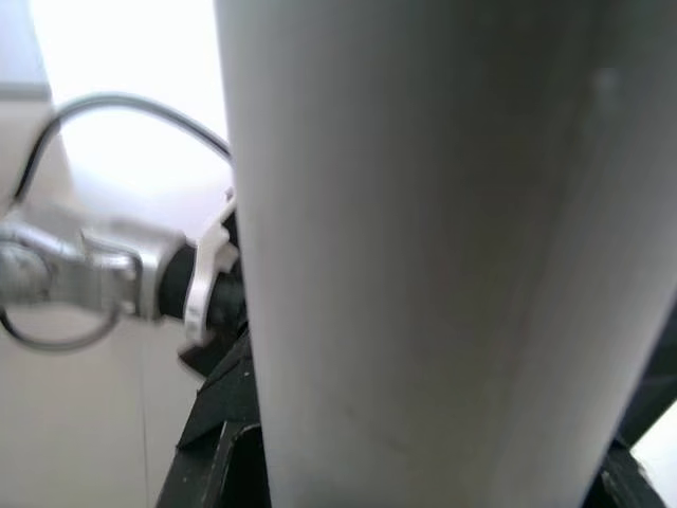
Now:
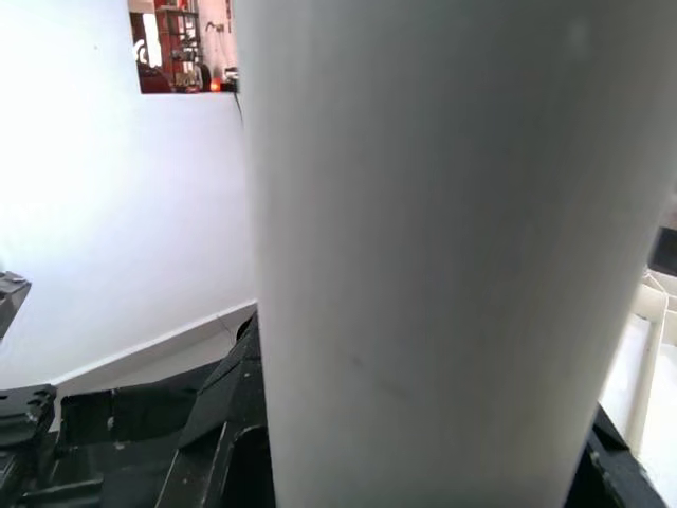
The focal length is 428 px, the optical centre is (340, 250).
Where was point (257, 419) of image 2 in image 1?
on the gripper
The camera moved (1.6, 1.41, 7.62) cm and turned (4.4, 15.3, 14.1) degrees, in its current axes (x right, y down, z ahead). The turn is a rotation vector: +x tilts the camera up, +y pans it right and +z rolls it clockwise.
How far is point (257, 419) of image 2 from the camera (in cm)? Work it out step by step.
In image 1: it moves with the camera, so can't triangulate
Depth by eye ≈ 6.3 cm
